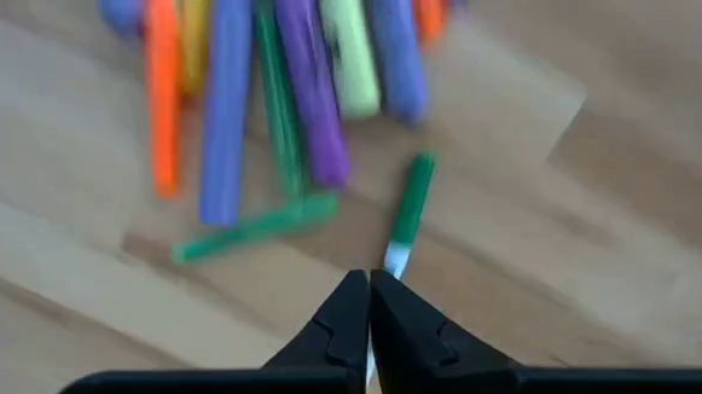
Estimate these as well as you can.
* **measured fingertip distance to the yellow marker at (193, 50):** 12.8 cm.
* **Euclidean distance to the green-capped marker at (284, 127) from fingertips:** 9.6 cm.
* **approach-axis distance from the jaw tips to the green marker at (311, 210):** 8.1 cm.
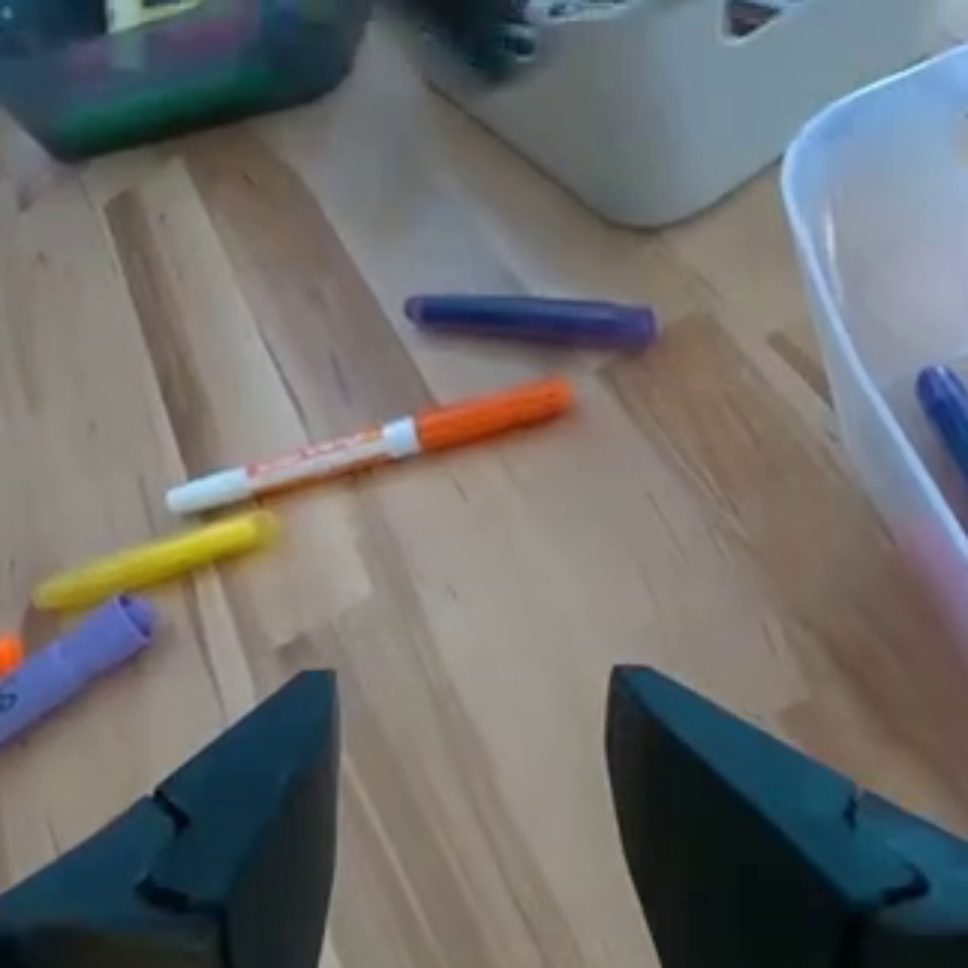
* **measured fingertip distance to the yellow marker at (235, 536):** 20.8 cm.
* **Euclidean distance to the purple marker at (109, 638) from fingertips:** 21.2 cm.
